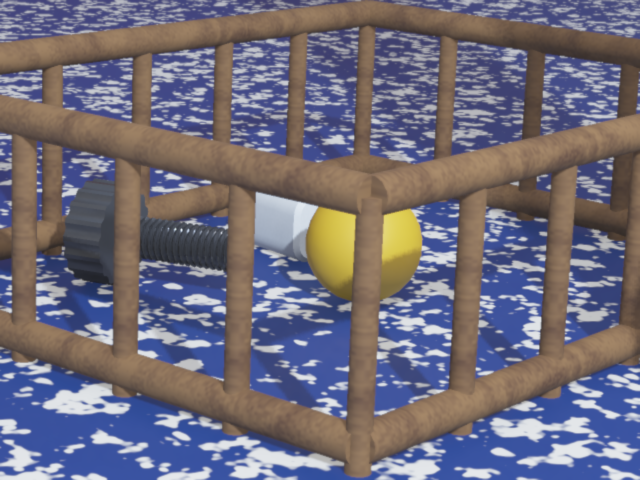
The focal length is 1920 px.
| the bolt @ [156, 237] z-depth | 27.5 inches |
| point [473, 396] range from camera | 22.4 inches |
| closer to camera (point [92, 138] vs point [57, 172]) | point [92, 138] |
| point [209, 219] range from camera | 32.2 inches |
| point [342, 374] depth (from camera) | 24.5 inches |
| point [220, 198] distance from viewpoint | 32.2 inches |
